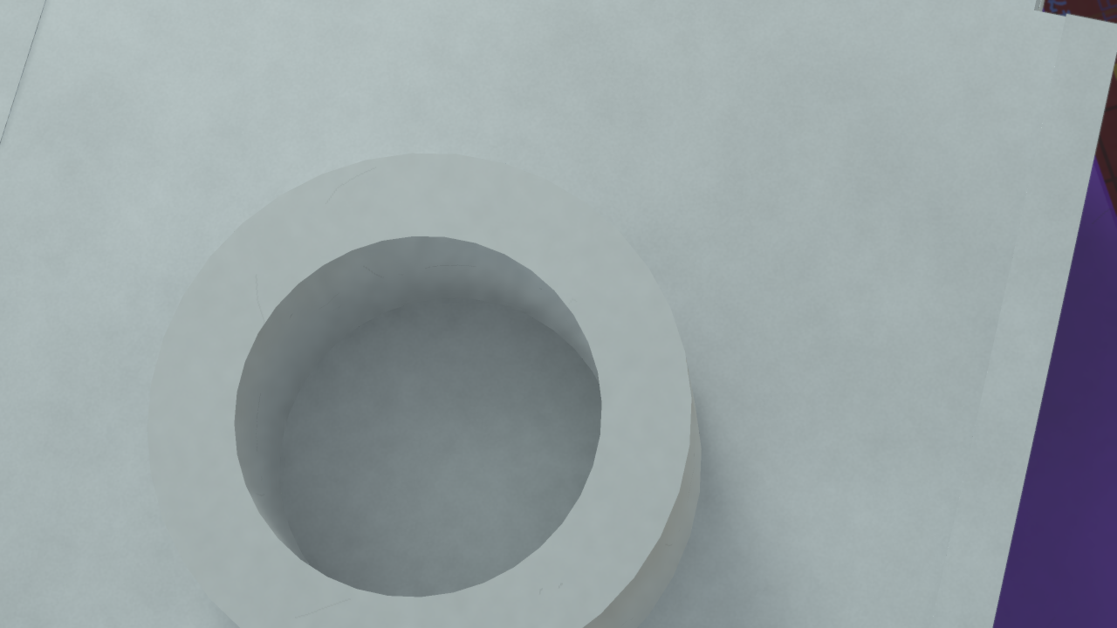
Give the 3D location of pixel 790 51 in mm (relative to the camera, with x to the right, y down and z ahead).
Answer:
(53, -60, 614)

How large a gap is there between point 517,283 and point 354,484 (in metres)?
0.061

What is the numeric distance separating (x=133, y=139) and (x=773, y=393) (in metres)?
0.160

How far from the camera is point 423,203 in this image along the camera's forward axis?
1.843 ft

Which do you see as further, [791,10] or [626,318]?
[791,10]

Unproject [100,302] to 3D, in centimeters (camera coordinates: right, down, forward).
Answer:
(-10.5, -0.3, 61.4)

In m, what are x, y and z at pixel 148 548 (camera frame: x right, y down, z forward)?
(-0.091, 0.052, 0.597)

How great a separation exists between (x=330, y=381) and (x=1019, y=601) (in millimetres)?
480

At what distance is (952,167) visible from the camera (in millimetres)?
603

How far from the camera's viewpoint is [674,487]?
0.541 metres

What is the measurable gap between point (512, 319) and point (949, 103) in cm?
11.0

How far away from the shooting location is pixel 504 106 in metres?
0.617

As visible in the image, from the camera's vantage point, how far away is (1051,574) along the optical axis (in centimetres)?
101.8

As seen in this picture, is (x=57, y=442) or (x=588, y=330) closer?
(x=588, y=330)

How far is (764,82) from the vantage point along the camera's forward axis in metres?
0.613

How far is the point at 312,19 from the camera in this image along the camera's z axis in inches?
24.70

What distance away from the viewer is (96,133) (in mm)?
625

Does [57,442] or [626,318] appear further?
[57,442]

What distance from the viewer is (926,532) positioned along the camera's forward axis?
1.910ft

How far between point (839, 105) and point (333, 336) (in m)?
0.126

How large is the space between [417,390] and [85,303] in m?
0.080
